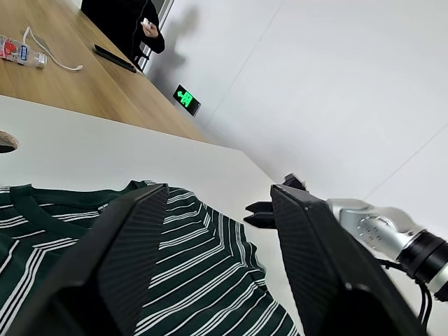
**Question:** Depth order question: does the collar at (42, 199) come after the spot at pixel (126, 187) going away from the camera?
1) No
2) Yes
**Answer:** 1

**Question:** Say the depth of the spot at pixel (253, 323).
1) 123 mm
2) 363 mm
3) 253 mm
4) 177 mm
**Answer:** 3

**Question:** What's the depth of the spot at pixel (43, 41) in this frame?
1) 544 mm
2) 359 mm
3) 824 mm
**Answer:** 1

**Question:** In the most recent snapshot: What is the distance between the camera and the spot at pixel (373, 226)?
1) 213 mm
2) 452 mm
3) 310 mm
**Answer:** 3

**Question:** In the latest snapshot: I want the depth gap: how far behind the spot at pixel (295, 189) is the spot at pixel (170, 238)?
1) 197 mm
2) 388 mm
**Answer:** 1

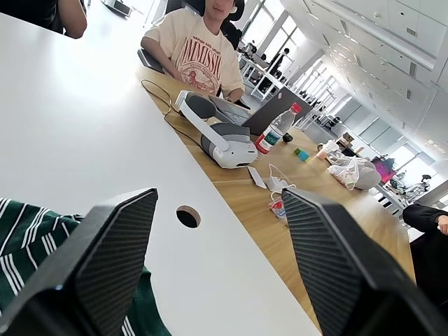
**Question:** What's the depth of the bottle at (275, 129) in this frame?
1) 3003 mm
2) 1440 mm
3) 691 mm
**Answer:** 3

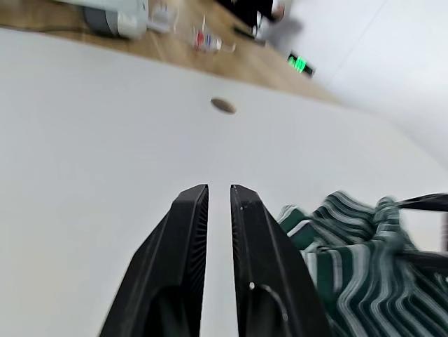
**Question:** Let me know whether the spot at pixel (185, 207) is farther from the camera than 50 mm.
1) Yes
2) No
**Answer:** 1

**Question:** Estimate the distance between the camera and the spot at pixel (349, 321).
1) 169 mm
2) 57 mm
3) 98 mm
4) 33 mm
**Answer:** 1

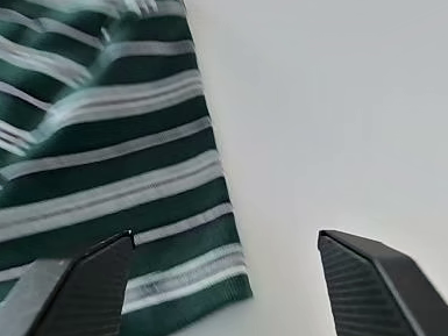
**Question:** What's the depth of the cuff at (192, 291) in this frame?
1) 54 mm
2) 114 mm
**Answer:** 2

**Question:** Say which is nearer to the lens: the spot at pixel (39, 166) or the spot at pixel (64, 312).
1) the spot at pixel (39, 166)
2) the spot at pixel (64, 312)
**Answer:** 2

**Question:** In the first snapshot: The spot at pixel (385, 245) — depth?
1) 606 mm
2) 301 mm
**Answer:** 2

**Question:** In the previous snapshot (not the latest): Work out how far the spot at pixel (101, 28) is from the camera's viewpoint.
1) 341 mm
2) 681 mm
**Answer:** 1

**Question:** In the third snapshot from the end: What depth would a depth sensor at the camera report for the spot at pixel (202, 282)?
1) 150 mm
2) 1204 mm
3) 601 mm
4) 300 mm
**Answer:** 4

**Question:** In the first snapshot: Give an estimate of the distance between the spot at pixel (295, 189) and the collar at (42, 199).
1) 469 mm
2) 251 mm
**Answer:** 2

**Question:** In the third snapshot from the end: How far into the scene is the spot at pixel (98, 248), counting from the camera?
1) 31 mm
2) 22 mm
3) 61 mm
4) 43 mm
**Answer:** 3

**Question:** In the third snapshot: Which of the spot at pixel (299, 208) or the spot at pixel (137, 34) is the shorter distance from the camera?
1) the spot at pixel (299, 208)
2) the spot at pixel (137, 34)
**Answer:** 1

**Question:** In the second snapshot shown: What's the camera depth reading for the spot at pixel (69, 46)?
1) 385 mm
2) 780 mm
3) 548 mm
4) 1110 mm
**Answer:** 3

